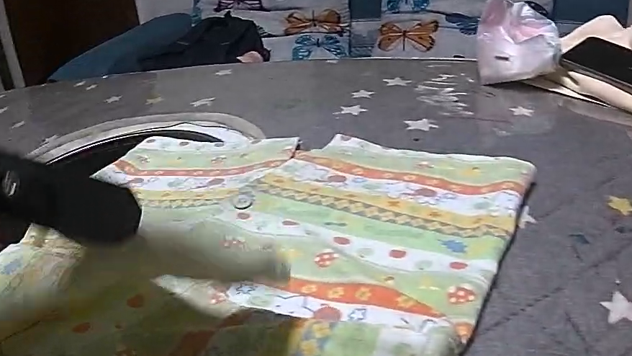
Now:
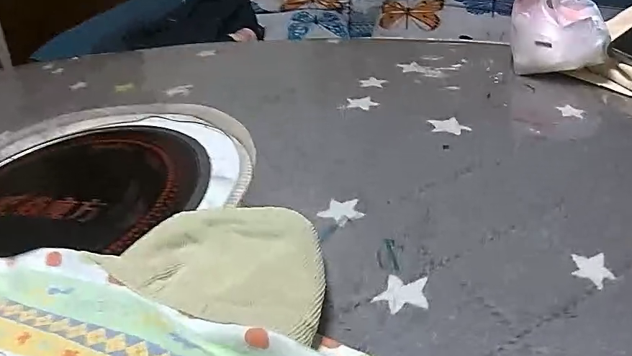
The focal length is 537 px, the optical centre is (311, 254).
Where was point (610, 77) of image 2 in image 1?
[562, 83]
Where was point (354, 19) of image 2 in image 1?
[354, 41]
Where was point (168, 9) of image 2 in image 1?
[179, 33]
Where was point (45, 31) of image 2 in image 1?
[58, 53]
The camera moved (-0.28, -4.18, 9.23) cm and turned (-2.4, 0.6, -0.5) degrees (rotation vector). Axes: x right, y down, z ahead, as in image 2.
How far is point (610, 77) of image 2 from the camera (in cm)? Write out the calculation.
Match in image 1: (562, 83)
Lens distortion: too large to triangulate
Estimated depth: about 39.7 cm
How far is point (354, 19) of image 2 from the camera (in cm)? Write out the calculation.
Match in image 1: (354, 41)
Lens distortion: too large to triangulate
Estimated depth: about 169.0 cm
